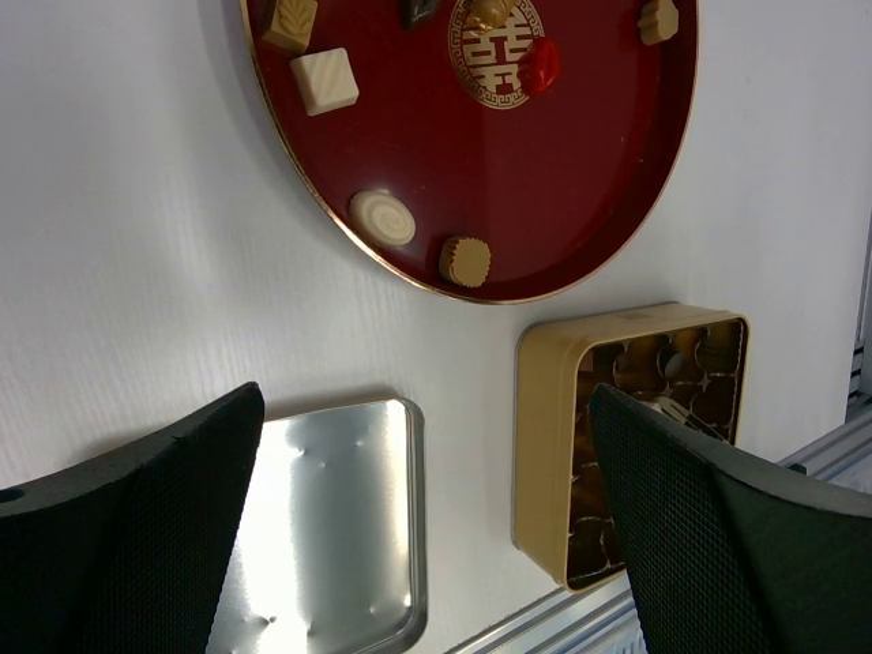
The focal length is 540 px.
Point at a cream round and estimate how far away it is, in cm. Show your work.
Position in the image: (383, 217)
Endpoints: (353, 218), (413, 218)
Apparent span = 413 - 353 = 60 px
Real span ≈ 3.4 cm
Depth = focal length × real span / apparent span = 540 × 3.4 / 60 = 30.6 cm
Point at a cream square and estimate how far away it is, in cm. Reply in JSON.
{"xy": [324, 81], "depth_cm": 25.5}
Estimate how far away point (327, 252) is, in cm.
29.0
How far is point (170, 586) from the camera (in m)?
0.097
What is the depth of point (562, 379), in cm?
33.3
